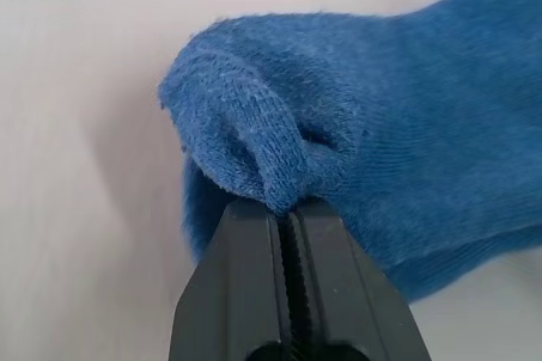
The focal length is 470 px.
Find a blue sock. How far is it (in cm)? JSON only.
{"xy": [449, 122], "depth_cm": 13.3}
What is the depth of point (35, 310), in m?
0.11
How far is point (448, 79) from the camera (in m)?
0.14
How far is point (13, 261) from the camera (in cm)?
11.5
